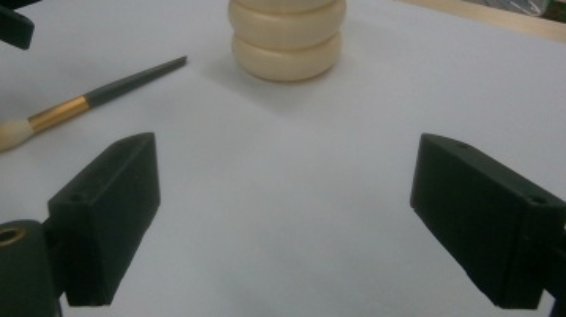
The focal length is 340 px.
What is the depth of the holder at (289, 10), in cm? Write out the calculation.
Actual span ≈ 9.8 cm
Edge pixels: (227, 10), (346, 10)
Span in the image = 346 − 227 = 119 px
Distance from the camera = focal length × actual span ÷ span in the image = 340 × 9.8 ÷ 119 = 28.0 cm
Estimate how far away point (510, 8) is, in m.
1.760
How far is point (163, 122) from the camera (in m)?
0.279
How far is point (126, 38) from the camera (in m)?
0.384
